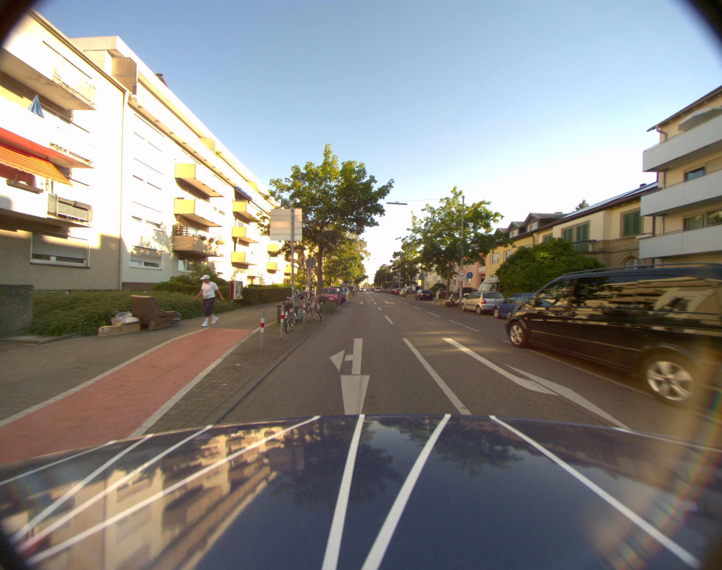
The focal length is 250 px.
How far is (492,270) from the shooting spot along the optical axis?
36.7 metres

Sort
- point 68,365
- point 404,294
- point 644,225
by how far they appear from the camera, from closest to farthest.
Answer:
point 68,365
point 644,225
point 404,294

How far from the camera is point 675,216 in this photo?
50.5 feet

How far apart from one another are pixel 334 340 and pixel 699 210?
21711 mm

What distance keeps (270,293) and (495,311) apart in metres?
14.5

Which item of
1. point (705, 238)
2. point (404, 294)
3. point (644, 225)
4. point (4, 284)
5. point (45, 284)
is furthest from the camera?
point (404, 294)

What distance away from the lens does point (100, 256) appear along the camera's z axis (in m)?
13.6

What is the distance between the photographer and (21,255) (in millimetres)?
10489

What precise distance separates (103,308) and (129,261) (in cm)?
1086

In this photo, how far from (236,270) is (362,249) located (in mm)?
30773

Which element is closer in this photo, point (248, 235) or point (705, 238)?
point (705, 238)

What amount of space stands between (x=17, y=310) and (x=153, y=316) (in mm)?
2427

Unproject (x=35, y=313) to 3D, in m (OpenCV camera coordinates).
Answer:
(-8.36, 0.66, 6.48)

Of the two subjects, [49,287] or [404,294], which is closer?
[49,287]

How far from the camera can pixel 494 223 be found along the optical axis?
68.6 feet

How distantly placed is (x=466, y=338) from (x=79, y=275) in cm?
1818

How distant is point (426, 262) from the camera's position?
26126 millimetres

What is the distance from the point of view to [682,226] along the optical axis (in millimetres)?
15093

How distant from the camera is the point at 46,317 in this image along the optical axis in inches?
255

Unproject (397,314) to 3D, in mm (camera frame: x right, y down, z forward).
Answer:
(2084, 1559, 15017)

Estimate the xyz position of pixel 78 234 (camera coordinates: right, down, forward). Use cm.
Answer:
(-1407, -263, 1254)

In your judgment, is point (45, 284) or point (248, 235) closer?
point (45, 284)

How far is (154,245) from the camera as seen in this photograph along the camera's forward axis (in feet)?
56.1
